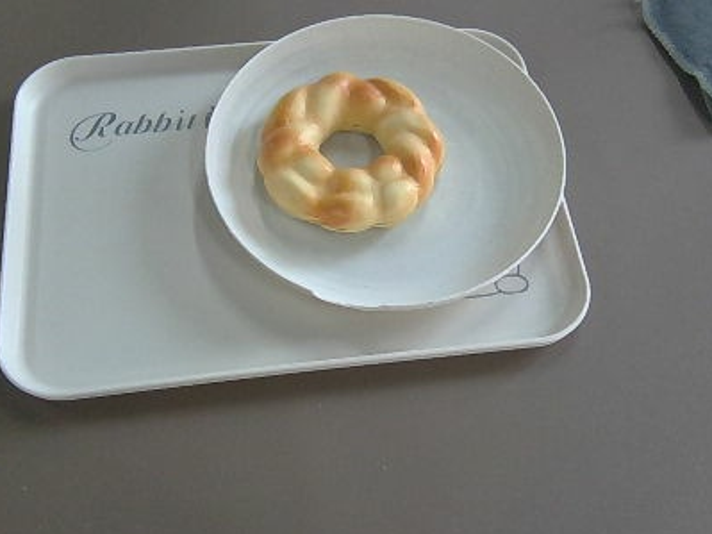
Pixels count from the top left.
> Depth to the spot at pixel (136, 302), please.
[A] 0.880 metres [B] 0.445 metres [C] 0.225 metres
B
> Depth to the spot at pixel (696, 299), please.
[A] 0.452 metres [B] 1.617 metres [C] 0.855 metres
A
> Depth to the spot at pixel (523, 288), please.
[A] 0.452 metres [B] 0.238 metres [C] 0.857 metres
A
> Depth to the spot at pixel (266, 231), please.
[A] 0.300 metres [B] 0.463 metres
B
